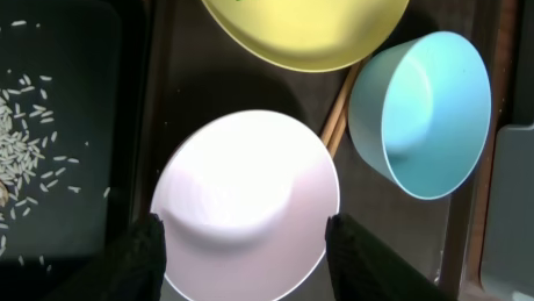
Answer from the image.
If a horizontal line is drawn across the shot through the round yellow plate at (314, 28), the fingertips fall below it.
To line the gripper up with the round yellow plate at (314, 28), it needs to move 5.2 centimeters to the right.
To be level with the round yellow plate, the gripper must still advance 20.3 centimeters.
